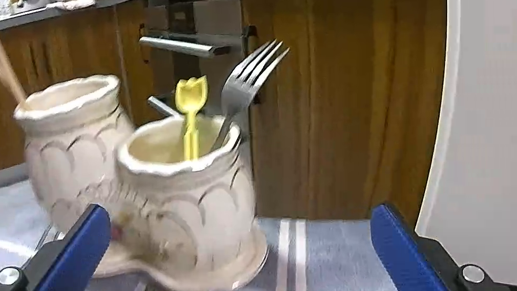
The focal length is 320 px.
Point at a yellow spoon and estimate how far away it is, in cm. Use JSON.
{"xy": [189, 97], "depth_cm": 23.7}
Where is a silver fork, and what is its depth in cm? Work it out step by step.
Position in the image: (251, 73)
Opposite edges: (225, 82), (252, 101)
Span in the image = sqrt((252 - 225)^2 + (101 - 82)^2) = 33 px
Actual span: about 2.3 cm
Depth = focal length * actual span / span in the image = 320 * 2.3 / 33 = 22.3 cm
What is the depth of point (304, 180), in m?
0.56
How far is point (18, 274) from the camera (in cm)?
6.0
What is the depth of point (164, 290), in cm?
22.7
